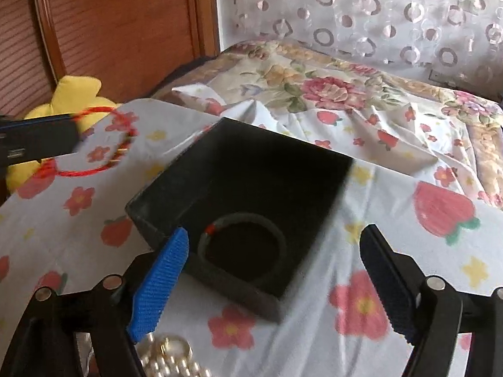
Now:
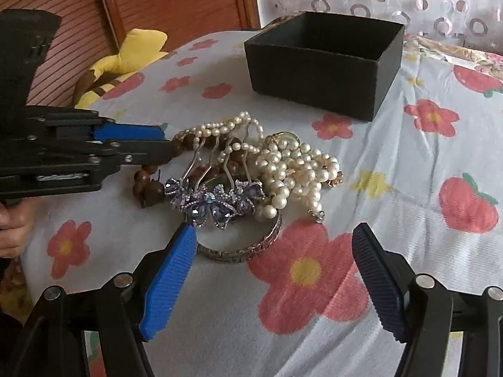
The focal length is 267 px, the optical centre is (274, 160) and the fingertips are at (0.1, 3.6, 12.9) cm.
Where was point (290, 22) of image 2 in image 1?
[204, 140]
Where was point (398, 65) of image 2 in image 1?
[340, 201]
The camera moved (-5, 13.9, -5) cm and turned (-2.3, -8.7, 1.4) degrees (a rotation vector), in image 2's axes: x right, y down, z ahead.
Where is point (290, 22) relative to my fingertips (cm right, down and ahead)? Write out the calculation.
Same point in image 1: (204, 140)
Lens distortion: too large to triangulate
Estimated depth ≈ 27.7 cm
Right of the camera ≈ 1.9 cm
Down from the camera ≈ -15.9 cm
From the fingertips = (right, down, depth) - fingertips = (1.9, -15.9, 27.7) - (0.1, 3.6, 12.9) = (1.8, -19.5, 14.8) cm
Between the fingers? no
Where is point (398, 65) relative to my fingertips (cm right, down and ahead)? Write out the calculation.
Same point in image 1: (340, 201)
Lens distortion: too large to triangulate
Estimated depth ≈ 25.4 cm
Right of the camera ≈ 13.5 cm
Down from the camera ≈ -10.3 cm
From the fingertips = (right, down, depth) - fingertips = (13.5, -10.3, 25.4) - (0.1, 3.6, 12.9) = (13.4, -13.9, 12.5) cm
Between the fingers? no
